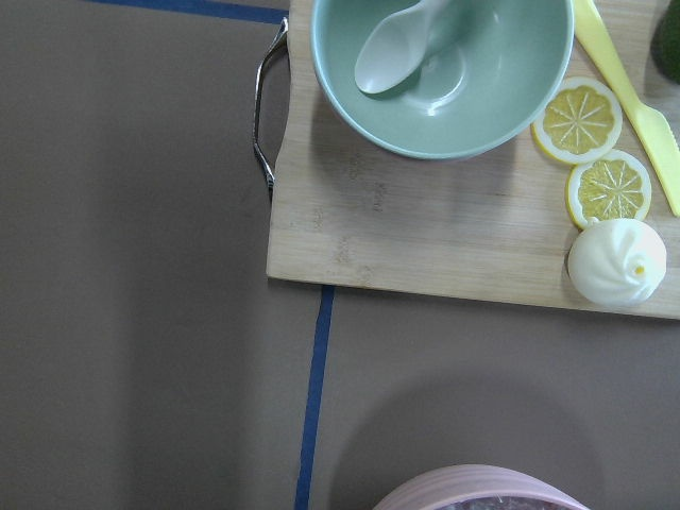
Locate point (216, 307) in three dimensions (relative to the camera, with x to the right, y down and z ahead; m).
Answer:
(-0.088, 0.038, 0.345)

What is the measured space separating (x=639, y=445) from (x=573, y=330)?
0.321ft

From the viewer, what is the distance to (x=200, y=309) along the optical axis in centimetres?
34.5

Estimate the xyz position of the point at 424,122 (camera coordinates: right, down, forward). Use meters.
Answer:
(0.051, -0.081, 0.303)

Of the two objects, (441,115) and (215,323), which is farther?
(215,323)

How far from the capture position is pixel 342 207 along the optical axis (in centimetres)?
33.2

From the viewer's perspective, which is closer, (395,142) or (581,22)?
(395,142)

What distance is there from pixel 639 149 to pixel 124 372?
38.9 centimetres

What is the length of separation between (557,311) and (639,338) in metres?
0.06

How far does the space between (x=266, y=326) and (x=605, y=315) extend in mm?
238

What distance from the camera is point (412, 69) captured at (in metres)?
0.30

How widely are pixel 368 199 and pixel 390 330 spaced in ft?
0.31

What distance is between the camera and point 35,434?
1.149 ft

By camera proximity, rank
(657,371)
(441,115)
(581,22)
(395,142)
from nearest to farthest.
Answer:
1. (395,142)
2. (441,115)
3. (581,22)
4. (657,371)

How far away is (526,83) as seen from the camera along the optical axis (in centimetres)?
27.6

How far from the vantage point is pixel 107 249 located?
0.34 metres

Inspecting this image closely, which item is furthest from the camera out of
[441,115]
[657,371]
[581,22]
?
[657,371]

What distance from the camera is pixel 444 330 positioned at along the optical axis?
346mm

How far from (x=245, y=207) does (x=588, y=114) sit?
0.790 ft

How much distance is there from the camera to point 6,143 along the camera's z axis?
0.34 metres

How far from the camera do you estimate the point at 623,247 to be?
30.9 cm

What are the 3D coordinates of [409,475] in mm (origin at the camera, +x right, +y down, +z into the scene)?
(49, 160, 353)

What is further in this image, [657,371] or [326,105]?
[657,371]
